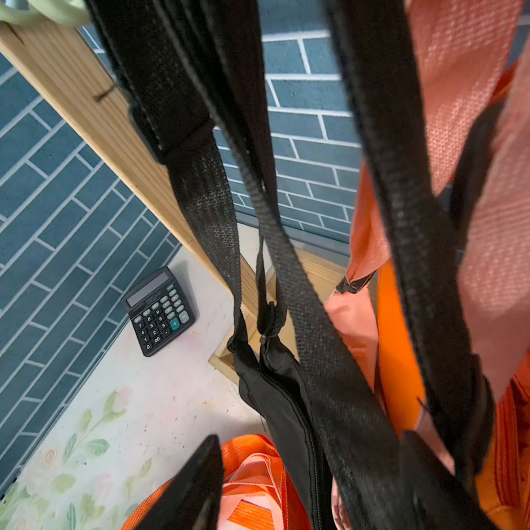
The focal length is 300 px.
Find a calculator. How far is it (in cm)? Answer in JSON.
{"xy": [155, 302], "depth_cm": 61.1}
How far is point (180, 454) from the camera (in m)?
0.480
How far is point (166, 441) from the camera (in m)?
0.496
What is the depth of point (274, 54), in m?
0.331
